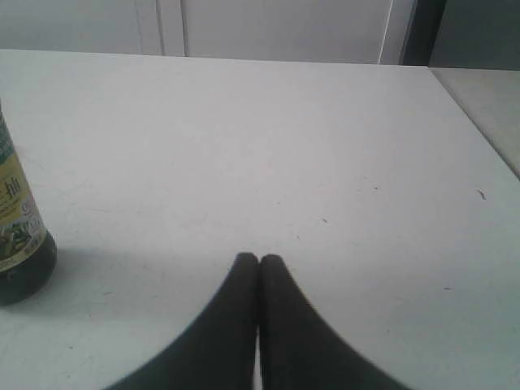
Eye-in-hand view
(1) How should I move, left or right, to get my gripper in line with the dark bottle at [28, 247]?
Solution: Left.
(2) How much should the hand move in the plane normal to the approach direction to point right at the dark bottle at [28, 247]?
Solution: 0.156 m left; 0.070 m down.
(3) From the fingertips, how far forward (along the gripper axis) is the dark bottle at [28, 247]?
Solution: 0.144 m.
